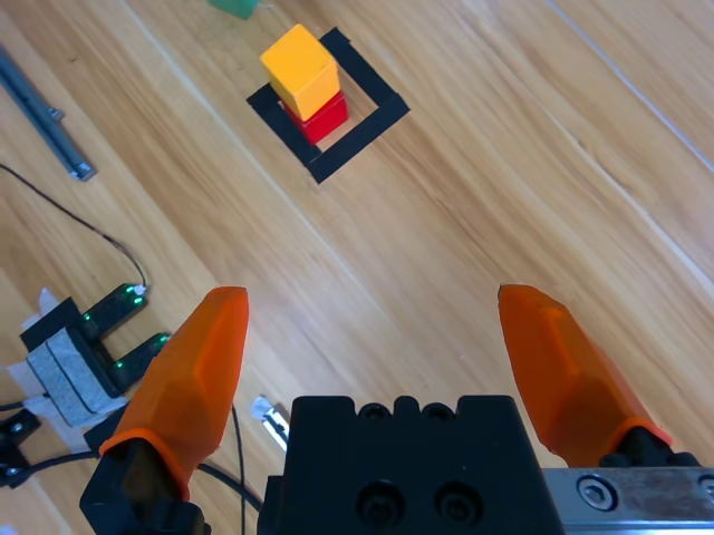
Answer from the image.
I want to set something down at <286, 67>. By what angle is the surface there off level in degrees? 2 deg
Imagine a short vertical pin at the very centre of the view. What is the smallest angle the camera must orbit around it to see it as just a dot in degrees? 6 deg
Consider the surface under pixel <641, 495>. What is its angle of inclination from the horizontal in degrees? 54 deg
